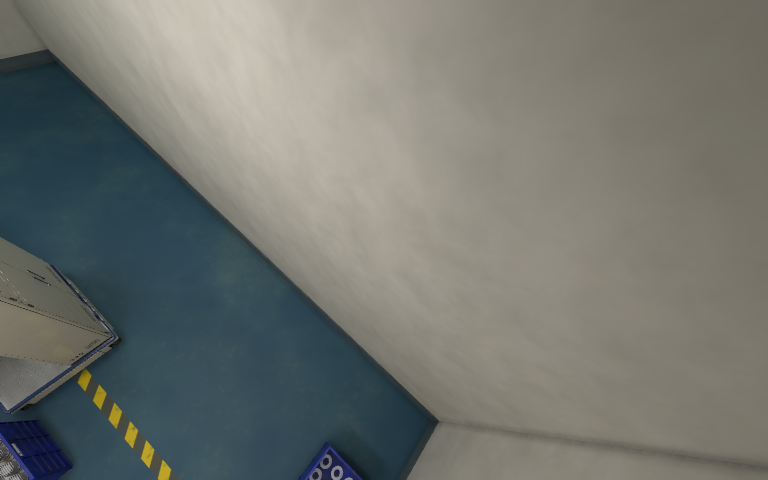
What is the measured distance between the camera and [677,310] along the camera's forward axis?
598 mm

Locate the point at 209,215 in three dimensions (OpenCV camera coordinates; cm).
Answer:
(-165.4, -23.2, 274.7)

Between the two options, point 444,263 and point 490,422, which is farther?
point 490,422

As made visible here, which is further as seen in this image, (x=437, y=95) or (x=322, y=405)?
(x=322, y=405)

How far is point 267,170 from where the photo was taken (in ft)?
4.749

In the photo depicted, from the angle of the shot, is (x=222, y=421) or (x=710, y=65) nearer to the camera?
(x=710, y=65)

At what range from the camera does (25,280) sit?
5.065 feet

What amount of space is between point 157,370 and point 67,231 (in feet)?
4.671

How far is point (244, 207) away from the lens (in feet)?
6.835

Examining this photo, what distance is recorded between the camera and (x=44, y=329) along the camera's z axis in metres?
1.512

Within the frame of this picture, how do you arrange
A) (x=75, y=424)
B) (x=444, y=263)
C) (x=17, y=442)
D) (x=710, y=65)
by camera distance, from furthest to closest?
(x=75, y=424) → (x=17, y=442) → (x=444, y=263) → (x=710, y=65)

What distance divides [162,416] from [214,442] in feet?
1.304

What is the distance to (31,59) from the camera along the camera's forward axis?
2.992 m

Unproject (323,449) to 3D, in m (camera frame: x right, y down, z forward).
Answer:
(-0.420, 1.454, 2.011)

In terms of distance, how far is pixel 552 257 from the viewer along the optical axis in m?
0.710

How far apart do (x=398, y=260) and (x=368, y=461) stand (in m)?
1.850

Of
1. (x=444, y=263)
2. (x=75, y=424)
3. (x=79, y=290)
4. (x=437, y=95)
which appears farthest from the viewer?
(x=79, y=290)

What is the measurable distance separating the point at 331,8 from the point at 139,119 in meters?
2.662

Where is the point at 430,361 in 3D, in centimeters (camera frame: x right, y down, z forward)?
(26.3, 68.7, 163.8)

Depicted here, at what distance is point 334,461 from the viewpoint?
2099 millimetres

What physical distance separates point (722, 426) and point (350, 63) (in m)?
1.274

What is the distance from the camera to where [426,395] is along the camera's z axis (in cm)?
209.2

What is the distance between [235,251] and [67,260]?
1194 millimetres
